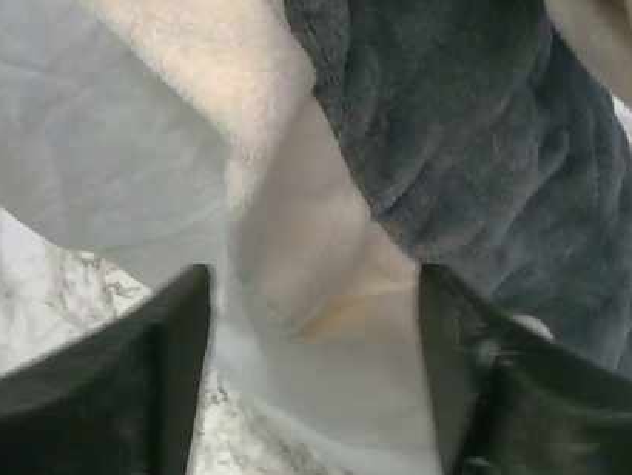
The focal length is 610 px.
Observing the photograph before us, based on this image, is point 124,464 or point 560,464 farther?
point 124,464

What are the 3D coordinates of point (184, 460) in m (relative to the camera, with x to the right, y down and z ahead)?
(-0.026, 0.044, 0.124)

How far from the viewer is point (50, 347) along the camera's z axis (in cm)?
50.0

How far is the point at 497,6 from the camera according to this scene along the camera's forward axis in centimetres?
16.9

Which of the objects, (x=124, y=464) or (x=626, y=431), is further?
(x=124, y=464)

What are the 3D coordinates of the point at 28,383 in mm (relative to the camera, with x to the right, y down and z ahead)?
(-37, 19, 81)

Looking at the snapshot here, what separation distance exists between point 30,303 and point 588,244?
46.8 centimetres

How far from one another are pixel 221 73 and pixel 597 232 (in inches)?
6.36

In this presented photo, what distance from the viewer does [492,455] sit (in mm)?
85

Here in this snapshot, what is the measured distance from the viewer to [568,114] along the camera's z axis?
20.1 centimetres

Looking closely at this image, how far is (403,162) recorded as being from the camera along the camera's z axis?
161mm

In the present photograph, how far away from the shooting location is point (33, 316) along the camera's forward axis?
522mm

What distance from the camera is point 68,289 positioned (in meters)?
0.523

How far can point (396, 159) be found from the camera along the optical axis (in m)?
0.159

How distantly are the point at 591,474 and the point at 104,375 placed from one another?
0.061 m

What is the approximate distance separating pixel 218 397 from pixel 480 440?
357mm

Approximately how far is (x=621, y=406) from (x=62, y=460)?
6.0 centimetres

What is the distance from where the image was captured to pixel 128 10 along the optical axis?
108 mm

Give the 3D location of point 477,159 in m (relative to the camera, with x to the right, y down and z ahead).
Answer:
(0.048, -0.023, 0.176)
